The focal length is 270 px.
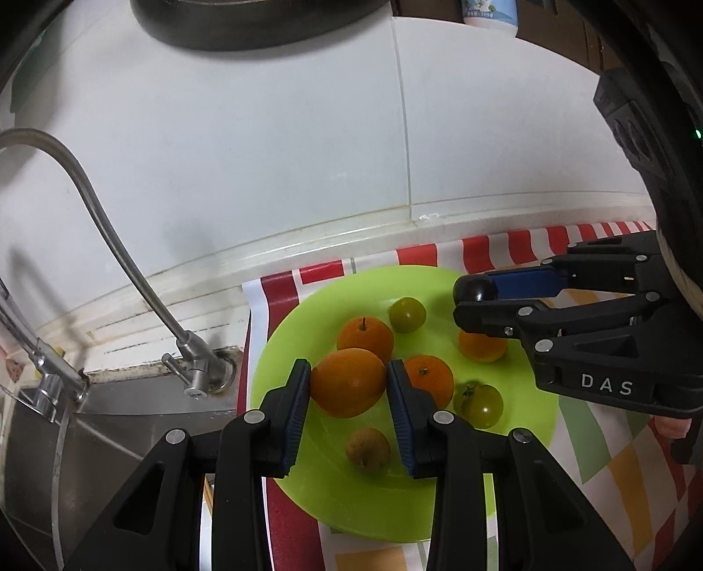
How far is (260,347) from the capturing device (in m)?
0.229

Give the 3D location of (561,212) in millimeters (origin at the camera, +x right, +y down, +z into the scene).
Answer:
(275, -111, 256)

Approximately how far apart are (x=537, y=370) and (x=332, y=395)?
0.256ft

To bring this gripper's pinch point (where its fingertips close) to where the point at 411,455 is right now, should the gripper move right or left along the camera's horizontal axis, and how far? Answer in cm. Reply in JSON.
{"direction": "right", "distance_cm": 1.8}

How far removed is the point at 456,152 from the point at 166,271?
0.317 meters

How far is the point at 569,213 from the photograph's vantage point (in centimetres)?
25.7

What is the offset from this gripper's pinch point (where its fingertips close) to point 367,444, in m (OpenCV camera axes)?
(0.011, 0.046, 0.003)

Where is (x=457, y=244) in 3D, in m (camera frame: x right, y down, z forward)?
(0.112, -0.055, 0.258)

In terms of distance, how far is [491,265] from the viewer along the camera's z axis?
25.8 centimetres

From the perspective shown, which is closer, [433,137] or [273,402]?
[273,402]

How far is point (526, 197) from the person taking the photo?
0.252 meters

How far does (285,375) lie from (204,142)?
0.197 metres

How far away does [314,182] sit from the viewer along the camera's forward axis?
21.6 cm

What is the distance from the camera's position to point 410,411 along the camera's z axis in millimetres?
78

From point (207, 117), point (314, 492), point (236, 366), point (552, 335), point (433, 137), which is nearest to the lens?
point (552, 335)

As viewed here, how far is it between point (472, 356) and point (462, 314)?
0.050 metres

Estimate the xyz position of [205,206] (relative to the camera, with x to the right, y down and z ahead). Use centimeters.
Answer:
(-12.9, -8.3, 20.9)

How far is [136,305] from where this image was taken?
24.6 centimetres

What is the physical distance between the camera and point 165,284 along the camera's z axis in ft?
0.803

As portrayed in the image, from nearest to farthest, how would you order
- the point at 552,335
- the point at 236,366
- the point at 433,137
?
the point at 552,335 < the point at 433,137 < the point at 236,366

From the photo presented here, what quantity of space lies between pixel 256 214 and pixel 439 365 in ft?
0.637

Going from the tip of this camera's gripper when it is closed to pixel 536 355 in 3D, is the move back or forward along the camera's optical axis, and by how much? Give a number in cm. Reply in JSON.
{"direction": "back", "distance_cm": 5.5}

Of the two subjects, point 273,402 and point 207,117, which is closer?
point 273,402

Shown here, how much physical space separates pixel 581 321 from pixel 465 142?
20.5 centimetres

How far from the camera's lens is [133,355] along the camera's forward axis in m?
0.244

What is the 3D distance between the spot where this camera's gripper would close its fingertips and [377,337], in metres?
0.050
